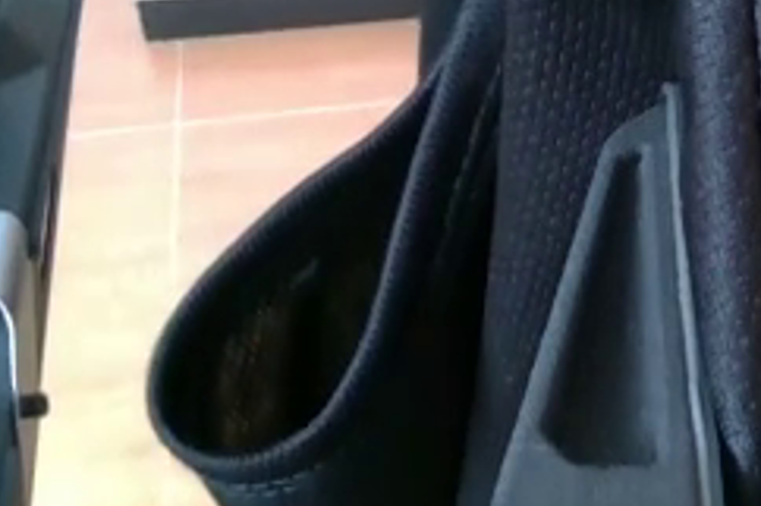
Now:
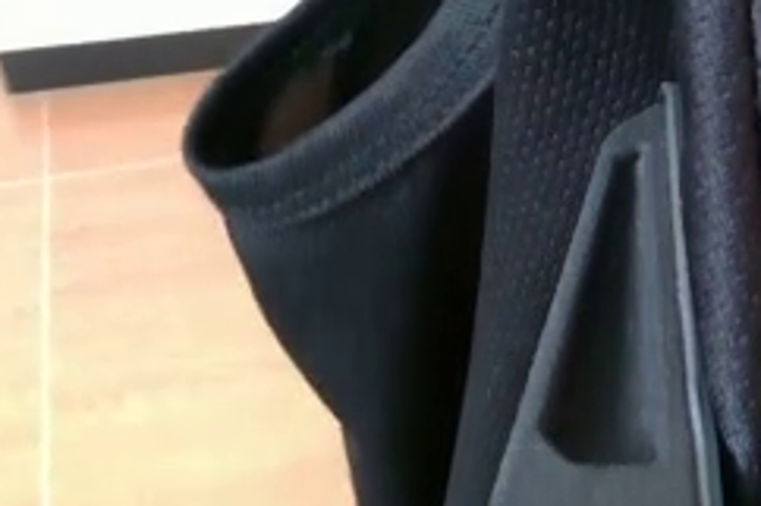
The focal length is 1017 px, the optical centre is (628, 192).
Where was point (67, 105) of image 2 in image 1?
[201, 54]
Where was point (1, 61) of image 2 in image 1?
[141, 9]
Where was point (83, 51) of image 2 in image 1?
[217, 3]
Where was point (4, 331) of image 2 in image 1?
[136, 269]
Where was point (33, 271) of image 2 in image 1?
[164, 214]
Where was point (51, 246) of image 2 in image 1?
[182, 190]
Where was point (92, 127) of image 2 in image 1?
[223, 77]
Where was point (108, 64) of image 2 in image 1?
[240, 16]
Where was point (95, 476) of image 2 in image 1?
hidden
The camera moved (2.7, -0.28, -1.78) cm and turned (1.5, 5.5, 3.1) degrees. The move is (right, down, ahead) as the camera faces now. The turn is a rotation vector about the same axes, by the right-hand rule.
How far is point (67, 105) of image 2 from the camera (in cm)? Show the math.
In image 1: (201, 54)
Lens distortion: small
Without the rotation = (201, 54) rotated by (-1.5, -5.5, -3.1) degrees = (76, 102)
Disparity in x = 76 - 67 = 9 px, too small to triangulate
Depth: about 169.5 cm
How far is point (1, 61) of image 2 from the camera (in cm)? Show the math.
In image 1: (141, 9)
Lens distortion: too large to triangulate
Depth: about 168.0 cm
